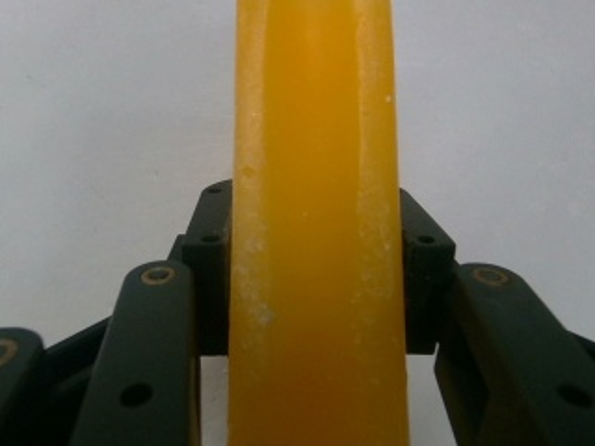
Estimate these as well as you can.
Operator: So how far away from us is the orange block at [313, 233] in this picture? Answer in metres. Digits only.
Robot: 0.076
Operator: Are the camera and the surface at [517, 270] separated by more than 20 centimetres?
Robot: No
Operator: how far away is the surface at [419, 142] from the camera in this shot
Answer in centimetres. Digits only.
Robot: 14.5
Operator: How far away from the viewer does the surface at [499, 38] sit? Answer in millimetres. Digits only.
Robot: 153
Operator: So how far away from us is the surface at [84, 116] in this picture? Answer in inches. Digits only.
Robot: 5.3
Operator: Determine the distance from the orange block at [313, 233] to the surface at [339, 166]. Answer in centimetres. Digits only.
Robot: 1.4
